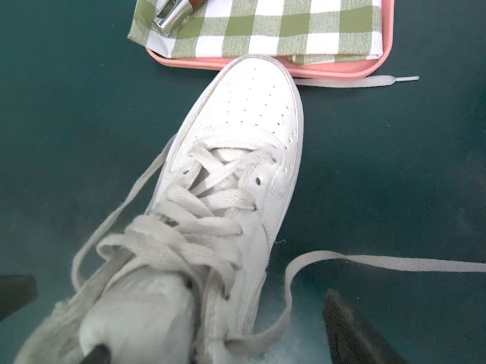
(1) If an editor dragged the two together until they overlapped, respecting occlusion by depth, which of the shoe @ (196, 235) or the tongue @ (140, 319) would stay fully visible?
Solution: the tongue
(2) Suppose scene points in front of the lens get negative z values. Which object's z is the minimum of the two, the tongue @ (140, 319) or the shoe @ (196, 235)?
Solution: the shoe
